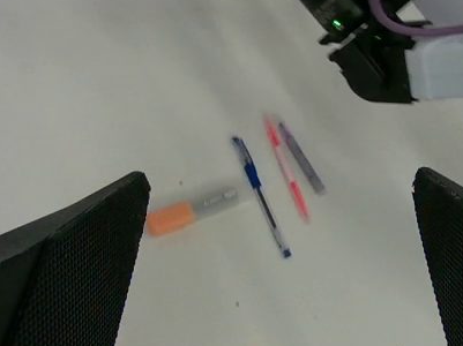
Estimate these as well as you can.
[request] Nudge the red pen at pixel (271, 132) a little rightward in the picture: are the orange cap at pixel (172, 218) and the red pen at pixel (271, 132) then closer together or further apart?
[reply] further apart
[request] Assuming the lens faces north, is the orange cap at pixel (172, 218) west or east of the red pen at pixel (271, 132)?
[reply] west
